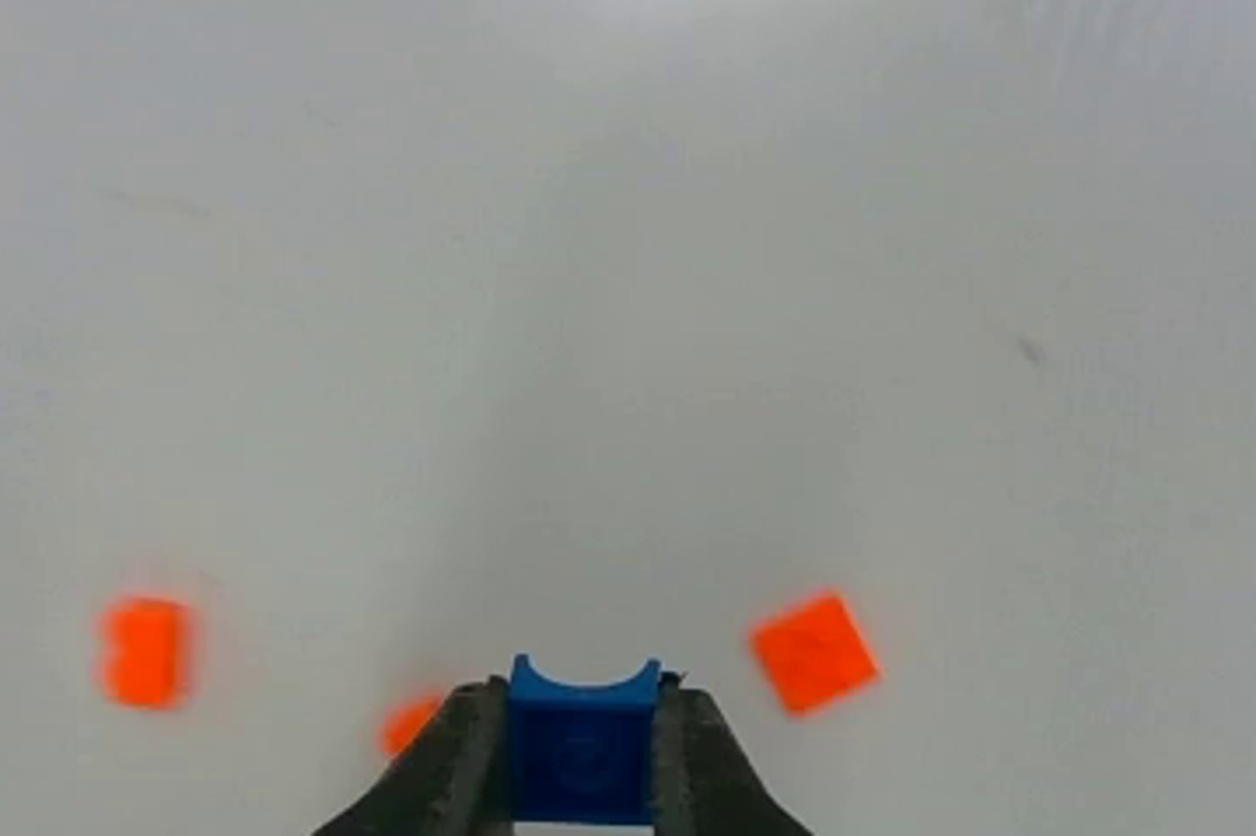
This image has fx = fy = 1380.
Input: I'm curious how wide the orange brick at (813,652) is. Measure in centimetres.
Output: The orange brick at (813,652): about 1.6 centimetres.
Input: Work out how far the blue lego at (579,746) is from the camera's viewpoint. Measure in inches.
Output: Depth: 5.6 inches.
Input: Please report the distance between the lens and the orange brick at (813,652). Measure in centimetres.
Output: 22.0 centimetres.
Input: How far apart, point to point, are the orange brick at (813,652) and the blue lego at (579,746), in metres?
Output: About 0.084 metres apart.
